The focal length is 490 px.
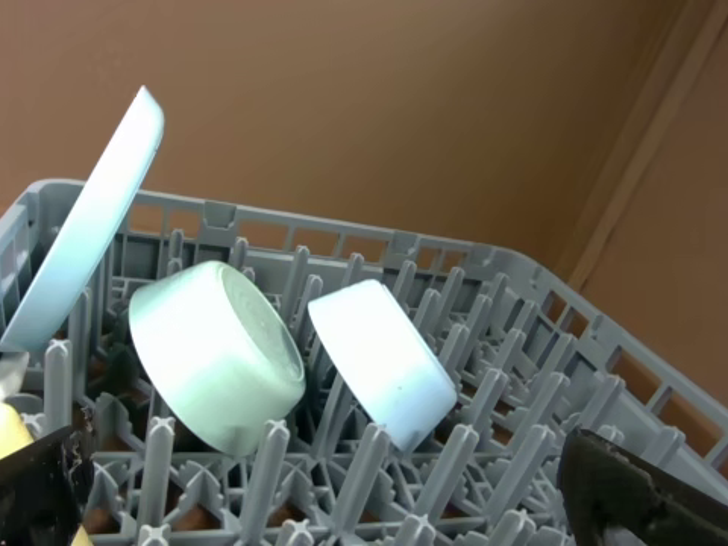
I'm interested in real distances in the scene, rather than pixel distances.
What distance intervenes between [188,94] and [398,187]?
278 millimetres

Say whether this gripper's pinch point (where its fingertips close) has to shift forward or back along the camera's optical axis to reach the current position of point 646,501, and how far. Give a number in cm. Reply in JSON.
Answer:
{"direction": "back", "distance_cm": 2.1}

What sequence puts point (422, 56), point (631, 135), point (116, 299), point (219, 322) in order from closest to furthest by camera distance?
point (219, 322), point (116, 299), point (422, 56), point (631, 135)

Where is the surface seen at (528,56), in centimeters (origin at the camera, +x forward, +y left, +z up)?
(61.3, -19.9, 26.4)

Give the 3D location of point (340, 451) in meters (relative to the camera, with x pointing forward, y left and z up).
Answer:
(0.336, 0.017, -0.122)

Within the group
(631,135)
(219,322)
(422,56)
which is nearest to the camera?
(219,322)

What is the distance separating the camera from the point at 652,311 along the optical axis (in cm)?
64.5

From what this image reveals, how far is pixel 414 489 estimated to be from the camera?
0.325 metres

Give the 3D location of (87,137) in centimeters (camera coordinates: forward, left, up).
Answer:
(52.6, 31.0, 15.2)

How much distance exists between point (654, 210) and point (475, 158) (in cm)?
24.4

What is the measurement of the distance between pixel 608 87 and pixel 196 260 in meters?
0.566

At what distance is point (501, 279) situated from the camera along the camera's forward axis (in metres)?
0.542

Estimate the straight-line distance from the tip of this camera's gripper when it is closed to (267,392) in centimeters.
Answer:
16.5

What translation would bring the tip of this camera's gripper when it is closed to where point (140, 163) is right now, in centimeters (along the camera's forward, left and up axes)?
(14.1, 10.4, 8.9)

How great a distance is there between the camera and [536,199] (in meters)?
0.705

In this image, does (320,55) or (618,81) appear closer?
(320,55)

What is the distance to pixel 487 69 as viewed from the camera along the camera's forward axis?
60.6cm

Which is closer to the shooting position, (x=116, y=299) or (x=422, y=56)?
(x=116, y=299)

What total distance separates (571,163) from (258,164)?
16.69 inches

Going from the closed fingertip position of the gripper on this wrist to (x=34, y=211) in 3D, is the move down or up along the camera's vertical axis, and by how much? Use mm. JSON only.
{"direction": "up", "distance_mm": 81}

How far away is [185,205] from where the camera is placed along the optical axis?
41.9 centimetres

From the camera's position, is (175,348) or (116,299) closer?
(175,348)

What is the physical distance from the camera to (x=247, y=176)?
59.0 cm

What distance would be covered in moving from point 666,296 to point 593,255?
13.0cm

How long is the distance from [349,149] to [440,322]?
9.65 inches

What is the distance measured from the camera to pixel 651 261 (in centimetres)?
66.0

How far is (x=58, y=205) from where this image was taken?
1.275ft
